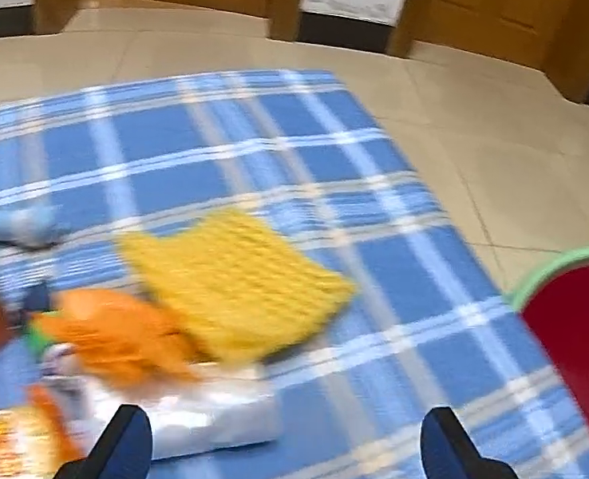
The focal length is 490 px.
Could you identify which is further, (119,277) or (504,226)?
(504,226)

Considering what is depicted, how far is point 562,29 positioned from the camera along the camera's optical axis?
1911 millimetres

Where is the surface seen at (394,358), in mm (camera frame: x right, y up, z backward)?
(46, -54, -217)

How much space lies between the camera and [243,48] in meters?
1.636

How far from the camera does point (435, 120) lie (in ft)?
4.928

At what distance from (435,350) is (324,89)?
0.771 feet

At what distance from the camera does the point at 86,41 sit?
156.0 centimetres

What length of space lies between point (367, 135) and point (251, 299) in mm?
183

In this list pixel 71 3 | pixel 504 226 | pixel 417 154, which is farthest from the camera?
pixel 71 3

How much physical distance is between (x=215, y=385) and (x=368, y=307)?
0.097 m

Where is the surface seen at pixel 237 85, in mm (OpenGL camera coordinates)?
(-43, 119, -363)

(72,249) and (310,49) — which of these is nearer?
(72,249)

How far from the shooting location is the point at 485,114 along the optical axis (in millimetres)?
1614

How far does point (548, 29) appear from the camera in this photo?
1.930 metres

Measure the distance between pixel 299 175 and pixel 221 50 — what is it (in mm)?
1468

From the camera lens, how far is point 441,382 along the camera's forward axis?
21.2 centimetres

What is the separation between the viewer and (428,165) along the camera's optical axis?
132.3cm

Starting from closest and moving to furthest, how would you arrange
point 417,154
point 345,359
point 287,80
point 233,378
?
1. point 233,378
2. point 345,359
3. point 287,80
4. point 417,154

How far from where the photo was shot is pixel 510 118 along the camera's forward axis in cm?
164.7

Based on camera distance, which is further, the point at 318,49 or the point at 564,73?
the point at 564,73

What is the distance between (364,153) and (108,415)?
236 mm

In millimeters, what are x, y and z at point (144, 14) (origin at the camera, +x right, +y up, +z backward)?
(-588, 907, -1755)

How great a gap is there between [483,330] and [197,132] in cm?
21.2
